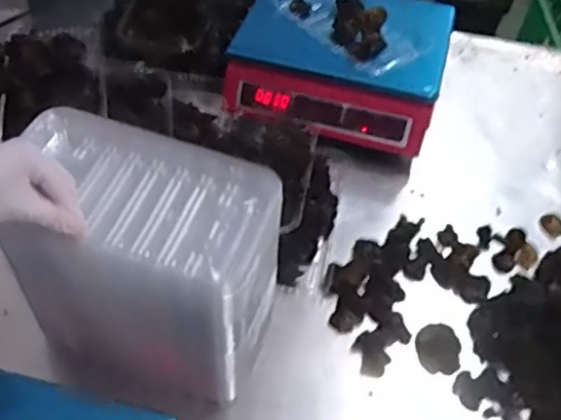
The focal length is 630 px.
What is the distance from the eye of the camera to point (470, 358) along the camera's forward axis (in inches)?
28.27

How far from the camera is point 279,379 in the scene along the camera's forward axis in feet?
2.27

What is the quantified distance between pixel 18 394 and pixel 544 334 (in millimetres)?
539

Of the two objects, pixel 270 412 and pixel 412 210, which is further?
pixel 412 210

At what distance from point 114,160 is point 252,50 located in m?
0.37

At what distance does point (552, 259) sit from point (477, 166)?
17.9 centimetres

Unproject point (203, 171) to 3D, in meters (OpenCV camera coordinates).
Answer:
(-0.070, -0.035, 0.569)

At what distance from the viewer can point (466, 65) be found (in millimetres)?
1064

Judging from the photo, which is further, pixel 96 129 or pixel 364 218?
pixel 364 218

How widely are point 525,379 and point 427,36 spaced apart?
0.47 m

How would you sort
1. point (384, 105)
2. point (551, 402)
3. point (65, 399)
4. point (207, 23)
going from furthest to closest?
1. point (207, 23)
2. point (384, 105)
3. point (551, 402)
4. point (65, 399)

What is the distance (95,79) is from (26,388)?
397mm

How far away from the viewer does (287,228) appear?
714 millimetres

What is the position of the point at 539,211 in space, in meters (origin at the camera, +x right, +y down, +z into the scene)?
(0.347, 0.002, 0.856)

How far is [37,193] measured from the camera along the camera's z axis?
49.1 centimetres

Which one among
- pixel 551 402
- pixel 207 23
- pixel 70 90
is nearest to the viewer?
pixel 551 402

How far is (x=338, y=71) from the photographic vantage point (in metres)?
0.87

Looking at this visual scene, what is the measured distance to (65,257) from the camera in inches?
21.03

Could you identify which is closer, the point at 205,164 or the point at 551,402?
the point at 205,164

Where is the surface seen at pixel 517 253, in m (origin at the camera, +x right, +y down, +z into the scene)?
(0.299, 0.055, 0.806)

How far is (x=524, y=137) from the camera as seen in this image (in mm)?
950

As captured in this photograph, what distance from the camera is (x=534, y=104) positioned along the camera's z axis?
1.00m

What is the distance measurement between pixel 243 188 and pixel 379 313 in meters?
0.27
